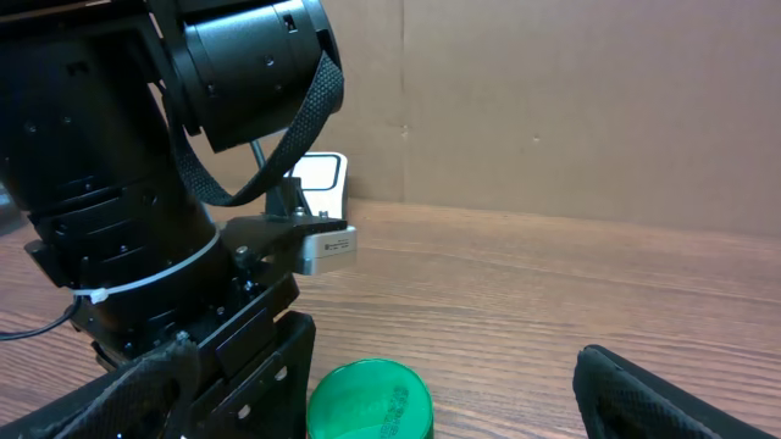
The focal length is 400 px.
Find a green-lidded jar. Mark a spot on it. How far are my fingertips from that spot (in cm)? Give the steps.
Where the fingertips would meet: at (386, 363), depth ≈ 9.5 cm
Green-lidded jar: at (370, 401), depth ≈ 20.7 cm
Ahead = object depth - fingertip depth = 20.7 - 9.5 = 11.2 cm
Right of the fingertips ≈ -0.9 cm
Down from the fingertips ≈ 6.2 cm
Total distance = √(ahead² + right² + down²) = √(11.2² + (-0.9)² + 6.2²) = 12.8 cm
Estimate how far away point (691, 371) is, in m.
0.324
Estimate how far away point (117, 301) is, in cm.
14.6
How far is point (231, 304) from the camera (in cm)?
16.6
